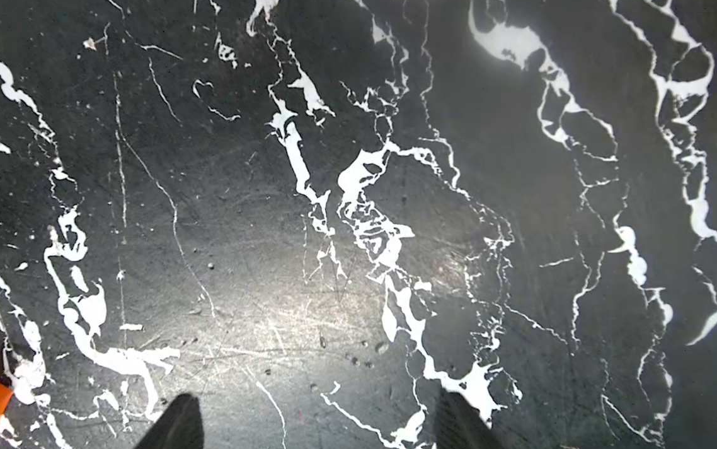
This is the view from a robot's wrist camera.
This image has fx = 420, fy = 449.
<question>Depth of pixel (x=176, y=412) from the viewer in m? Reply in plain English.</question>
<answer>Pixel (x=176, y=412) sits about 0.081 meters away.</answer>
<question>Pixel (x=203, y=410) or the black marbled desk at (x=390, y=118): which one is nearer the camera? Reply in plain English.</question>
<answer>Pretty sure it's the black marbled desk at (x=390, y=118).</answer>
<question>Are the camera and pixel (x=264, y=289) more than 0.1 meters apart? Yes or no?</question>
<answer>yes</answer>
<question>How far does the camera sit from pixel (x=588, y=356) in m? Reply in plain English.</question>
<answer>Looks like 0.219 meters.</answer>
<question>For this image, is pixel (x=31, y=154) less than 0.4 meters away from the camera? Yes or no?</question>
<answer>yes</answer>
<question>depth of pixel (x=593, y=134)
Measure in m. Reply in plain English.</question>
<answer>The camera is 0.190 meters from pixel (x=593, y=134).</answer>
